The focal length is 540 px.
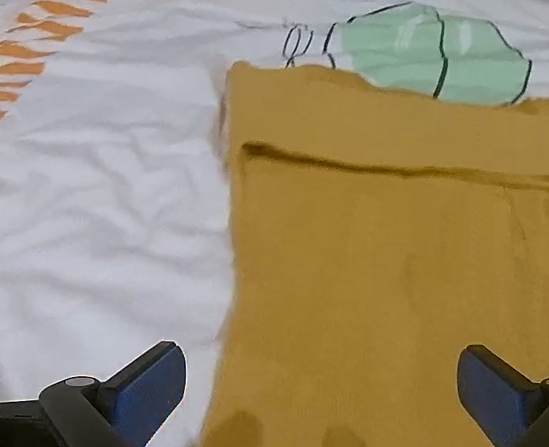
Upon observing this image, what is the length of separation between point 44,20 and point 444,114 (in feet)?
1.357

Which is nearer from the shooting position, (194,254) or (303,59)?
(194,254)

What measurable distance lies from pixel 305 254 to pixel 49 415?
220 millimetres

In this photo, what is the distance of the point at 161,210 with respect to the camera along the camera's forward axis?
0.319 meters

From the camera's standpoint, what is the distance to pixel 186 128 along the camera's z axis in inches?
15.02

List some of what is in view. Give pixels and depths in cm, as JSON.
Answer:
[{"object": "white bedcover", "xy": [38, 151], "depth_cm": 34.6}, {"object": "mustard-yellow knit garment", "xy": [445, 253], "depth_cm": 30.9}]

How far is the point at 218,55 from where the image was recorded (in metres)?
0.472

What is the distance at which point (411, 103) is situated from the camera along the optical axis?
43.7 centimetres

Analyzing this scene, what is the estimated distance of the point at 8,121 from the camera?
1.230ft

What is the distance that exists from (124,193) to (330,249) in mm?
130

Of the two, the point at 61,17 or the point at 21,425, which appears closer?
the point at 21,425

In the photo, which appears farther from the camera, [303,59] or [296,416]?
[303,59]

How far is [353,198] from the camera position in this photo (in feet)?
1.107

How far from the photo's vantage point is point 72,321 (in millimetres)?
243

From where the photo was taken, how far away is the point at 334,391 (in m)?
0.230

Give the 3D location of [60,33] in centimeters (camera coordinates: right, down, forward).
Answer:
(-21.8, -19.0, 49.2)

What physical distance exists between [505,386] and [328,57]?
0.451 m

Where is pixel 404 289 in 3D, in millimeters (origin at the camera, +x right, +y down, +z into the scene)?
(69, 36, 283)
